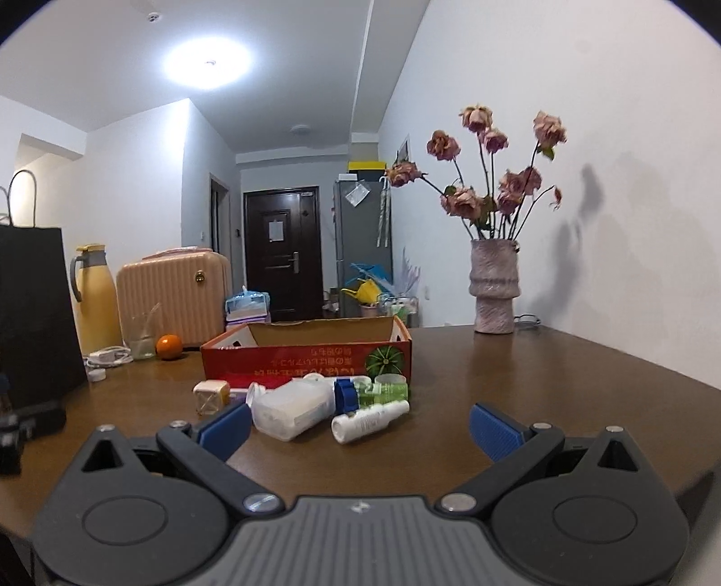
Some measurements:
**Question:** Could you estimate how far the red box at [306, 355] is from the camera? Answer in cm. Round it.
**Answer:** 49cm.

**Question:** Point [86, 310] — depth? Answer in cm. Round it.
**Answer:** 68cm.

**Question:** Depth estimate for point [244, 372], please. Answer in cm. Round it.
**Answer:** 49cm.

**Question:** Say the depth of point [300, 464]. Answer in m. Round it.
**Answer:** 0.30m.

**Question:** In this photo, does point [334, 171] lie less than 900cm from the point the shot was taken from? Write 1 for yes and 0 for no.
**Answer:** 1

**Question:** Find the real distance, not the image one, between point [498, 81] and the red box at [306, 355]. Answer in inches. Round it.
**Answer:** 46in.

